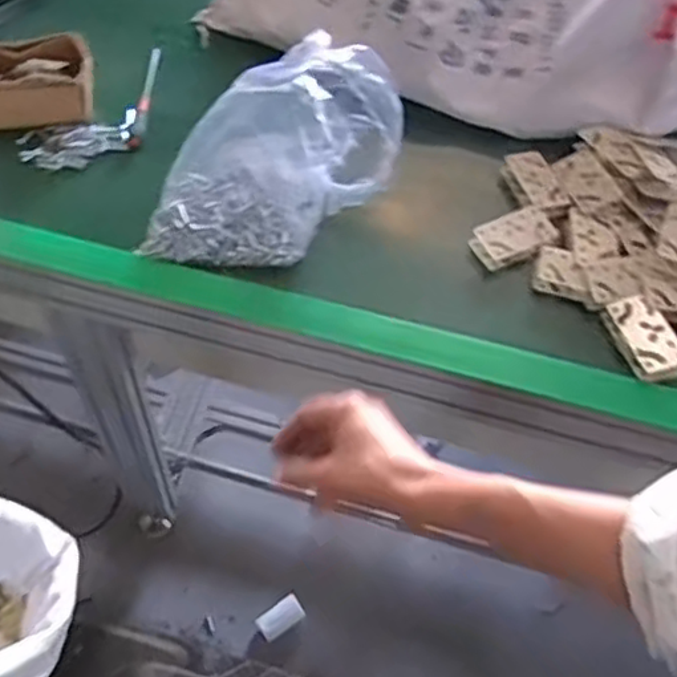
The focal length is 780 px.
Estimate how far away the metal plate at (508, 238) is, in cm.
78.8
